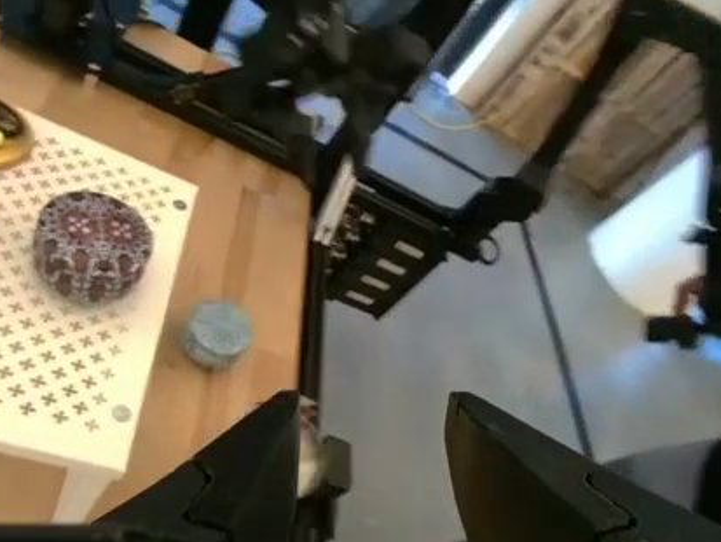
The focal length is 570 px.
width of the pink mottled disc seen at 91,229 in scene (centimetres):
5.8
